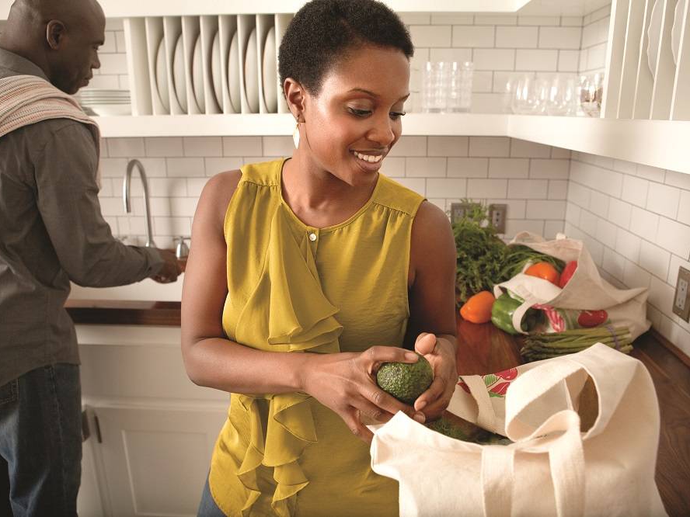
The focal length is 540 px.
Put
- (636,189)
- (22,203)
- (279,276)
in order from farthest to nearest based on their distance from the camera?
(636,189) > (22,203) > (279,276)

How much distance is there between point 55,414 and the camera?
4.78ft

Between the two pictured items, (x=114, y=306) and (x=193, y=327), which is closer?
(x=193, y=327)

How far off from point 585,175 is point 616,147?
3.65 ft

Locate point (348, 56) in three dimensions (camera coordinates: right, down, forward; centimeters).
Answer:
(1, -31, 83)

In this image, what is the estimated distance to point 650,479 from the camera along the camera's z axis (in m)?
0.58

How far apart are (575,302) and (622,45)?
66 centimetres

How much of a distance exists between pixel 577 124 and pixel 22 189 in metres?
1.31

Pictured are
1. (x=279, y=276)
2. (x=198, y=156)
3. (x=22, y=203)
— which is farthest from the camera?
(x=198, y=156)

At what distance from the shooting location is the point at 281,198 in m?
0.99

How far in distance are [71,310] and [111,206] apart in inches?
36.4

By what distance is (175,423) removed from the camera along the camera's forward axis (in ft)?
5.96

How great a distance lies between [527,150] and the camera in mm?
2284

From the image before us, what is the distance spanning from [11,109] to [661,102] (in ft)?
4.50

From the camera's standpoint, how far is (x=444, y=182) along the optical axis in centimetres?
235

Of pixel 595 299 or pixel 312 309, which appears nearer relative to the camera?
pixel 312 309

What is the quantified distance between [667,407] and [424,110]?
1276mm

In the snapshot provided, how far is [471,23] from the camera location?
2154mm

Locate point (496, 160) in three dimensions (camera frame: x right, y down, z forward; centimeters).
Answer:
(65, -42, 231)

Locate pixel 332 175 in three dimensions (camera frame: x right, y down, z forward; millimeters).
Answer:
(-22, -146, 961)

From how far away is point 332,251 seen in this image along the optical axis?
0.95 m

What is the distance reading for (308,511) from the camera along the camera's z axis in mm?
1016

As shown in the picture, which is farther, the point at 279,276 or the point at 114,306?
the point at 114,306
